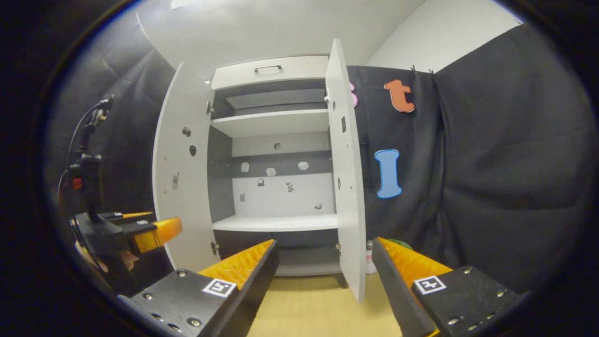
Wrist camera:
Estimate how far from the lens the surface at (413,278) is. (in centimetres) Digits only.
7.4

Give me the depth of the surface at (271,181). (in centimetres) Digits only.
85.5

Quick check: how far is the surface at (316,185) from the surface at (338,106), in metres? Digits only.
0.501

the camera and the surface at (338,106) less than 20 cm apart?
no

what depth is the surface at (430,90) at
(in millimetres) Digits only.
833

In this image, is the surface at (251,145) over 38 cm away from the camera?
yes

